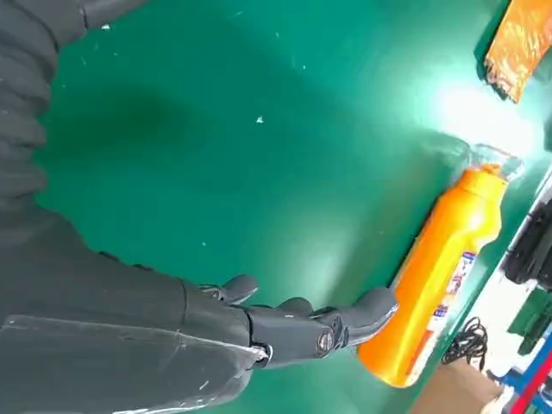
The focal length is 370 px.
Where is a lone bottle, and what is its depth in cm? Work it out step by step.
Location: (441, 268)
Edge pixels: (381, 380), (497, 163)
Size in the image = sqrt((497 - 381)^2 + (380 - 163)^2) = 246 px
Actual size: about 28.4 cm
Depth = focal length * actual size / size in the image = 370 * 28.4 / 246 = 42.7 cm
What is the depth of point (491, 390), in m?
0.797
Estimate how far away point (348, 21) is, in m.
0.258
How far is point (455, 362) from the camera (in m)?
0.819
